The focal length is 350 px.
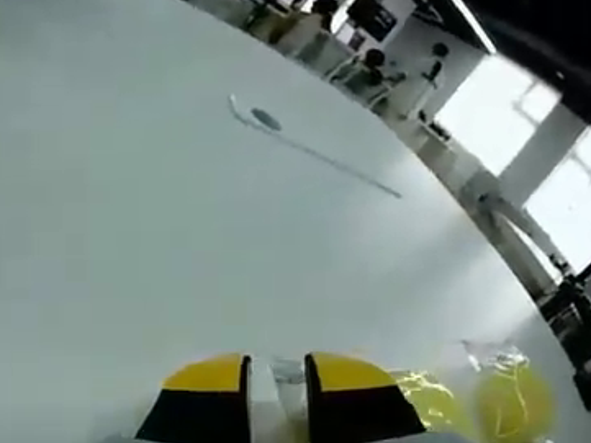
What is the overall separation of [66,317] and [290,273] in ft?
0.444

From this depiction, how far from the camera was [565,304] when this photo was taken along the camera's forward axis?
28.51 inches

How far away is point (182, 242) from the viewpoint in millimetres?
174

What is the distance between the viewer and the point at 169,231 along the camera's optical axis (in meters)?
0.173

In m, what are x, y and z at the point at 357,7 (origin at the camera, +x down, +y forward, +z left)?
(-2.213, 3.077, -0.677)

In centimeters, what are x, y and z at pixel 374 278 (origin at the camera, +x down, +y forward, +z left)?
(4.7, 27.5, -6.4)

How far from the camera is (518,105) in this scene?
4.292 m

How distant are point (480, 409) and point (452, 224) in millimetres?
468

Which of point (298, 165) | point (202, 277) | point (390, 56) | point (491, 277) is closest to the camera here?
point (202, 277)

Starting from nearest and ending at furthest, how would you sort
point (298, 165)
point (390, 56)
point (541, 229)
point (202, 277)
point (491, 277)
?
point (202, 277), point (298, 165), point (491, 277), point (541, 229), point (390, 56)

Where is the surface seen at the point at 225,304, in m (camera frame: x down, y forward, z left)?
(0.041, 0.162, 0.034)

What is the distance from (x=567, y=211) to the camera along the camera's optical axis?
365.4cm

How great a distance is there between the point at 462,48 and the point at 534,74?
1.441m

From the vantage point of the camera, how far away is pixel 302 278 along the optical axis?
216 mm

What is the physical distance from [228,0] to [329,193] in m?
2.752

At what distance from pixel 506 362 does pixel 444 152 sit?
4.690 metres

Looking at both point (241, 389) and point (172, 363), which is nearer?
point (241, 389)

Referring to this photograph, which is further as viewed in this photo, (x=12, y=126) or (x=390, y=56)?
(x=390, y=56)

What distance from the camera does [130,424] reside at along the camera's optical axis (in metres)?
0.093

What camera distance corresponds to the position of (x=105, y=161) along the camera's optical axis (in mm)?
175

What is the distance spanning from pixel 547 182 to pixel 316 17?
3874mm

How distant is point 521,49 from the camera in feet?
12.782

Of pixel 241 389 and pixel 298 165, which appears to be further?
pixel 298 165
